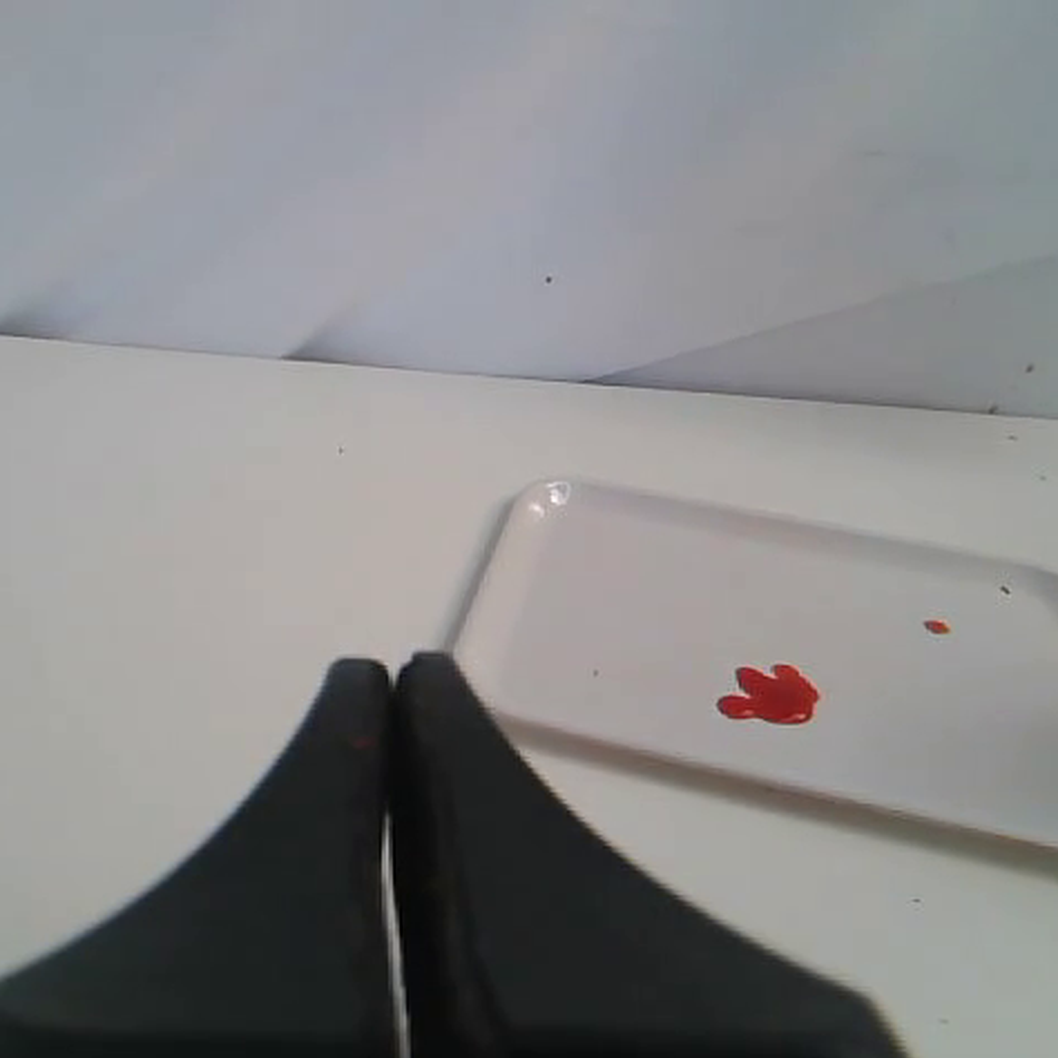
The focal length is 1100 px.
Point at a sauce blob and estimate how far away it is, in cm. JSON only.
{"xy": [766, 695], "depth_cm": 42.1}
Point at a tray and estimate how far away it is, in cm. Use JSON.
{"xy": [614, 603], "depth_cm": 47.0}
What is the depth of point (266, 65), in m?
0.563
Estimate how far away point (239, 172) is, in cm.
59.8
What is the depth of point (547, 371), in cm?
65.0
